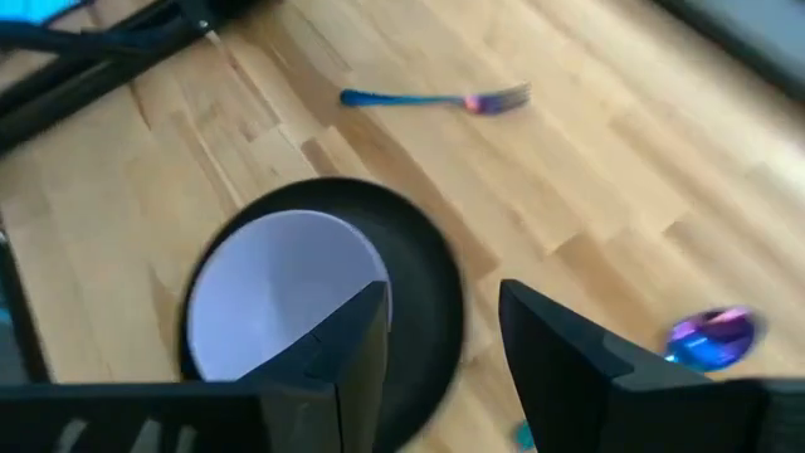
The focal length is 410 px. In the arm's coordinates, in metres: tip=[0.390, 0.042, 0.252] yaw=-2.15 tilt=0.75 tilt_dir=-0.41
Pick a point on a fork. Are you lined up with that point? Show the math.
Fork: at (493, 102)
Going straight down, the gripper lands at: (469, 359)
Offset right in the picture ≈ 0.038 m
Offset up in the picture ≈ 0.258 m
Picture right, in the arm's axes = (cos(yaw), sin(yaw)) = (cos(-2.15), sin(-2.15)) = (-0.547, -0.837)
Picture up, in the arm's axes = (-sin(yaw), cos(yaw)) = (0.837, -0.547)
Move = offset right × picture right + offset up × picture up = 0.038 × (-0.547, -0.837) + 0.258 × (0.837, -0.547) = (0.195, -0.173) m
Target = tip + move = (0.390, 0.042) + (0.195, -0.173) = (0.585, -0.131) m
Distance to move = √(0.195² + (-0.173)²) = 0.261 m
Lined up (within 0.02 m)? 0.261 ≥ 0.02, so no
